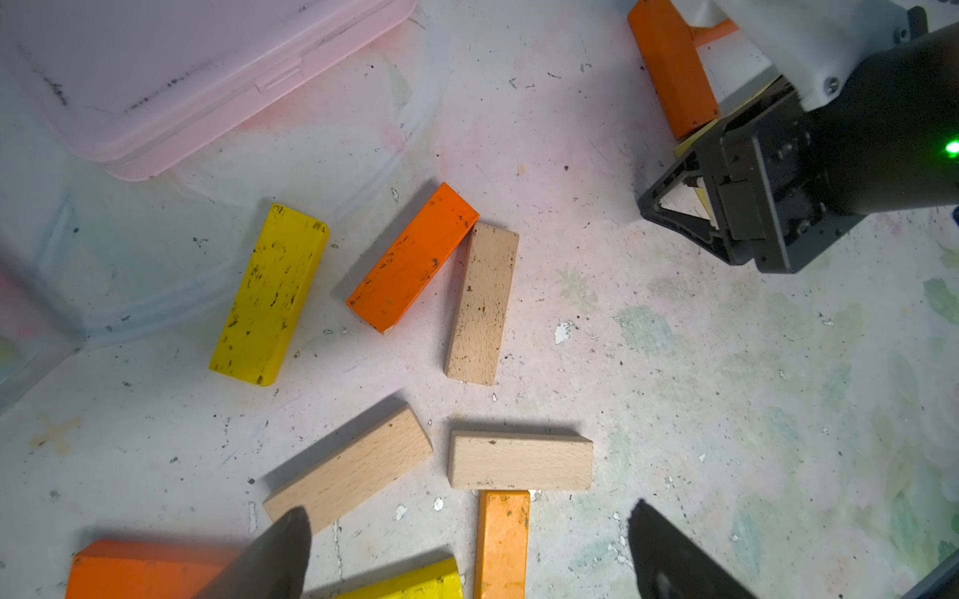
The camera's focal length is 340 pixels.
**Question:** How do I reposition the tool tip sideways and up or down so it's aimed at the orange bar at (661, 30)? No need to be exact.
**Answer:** Adjust 129 millimetres to the right and 149 millimetres up.

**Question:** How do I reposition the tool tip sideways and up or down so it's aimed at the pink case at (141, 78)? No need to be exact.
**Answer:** Adjust 152 millimetres to the left and 112 millimetres up.

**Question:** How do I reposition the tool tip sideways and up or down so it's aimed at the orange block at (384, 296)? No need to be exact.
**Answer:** Adjust 48 millimetres to the left and 13 millimetres up.

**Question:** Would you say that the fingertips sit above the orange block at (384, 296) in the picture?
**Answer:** No.

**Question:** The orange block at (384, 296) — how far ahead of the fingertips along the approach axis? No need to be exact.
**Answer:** The orange block at (384, 296) is 113 millimetres ahead.

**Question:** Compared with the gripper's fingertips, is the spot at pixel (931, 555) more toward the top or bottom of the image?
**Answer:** The spot at pixel (931, 555) is nearer the bottom of the image than the gripper's fingertips.

